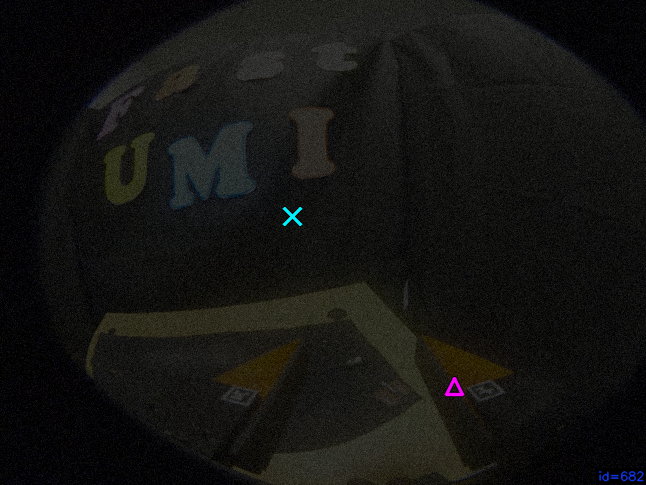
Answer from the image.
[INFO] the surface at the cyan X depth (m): 0.712
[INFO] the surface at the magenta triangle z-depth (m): 0.064
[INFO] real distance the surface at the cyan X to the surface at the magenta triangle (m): 0.689
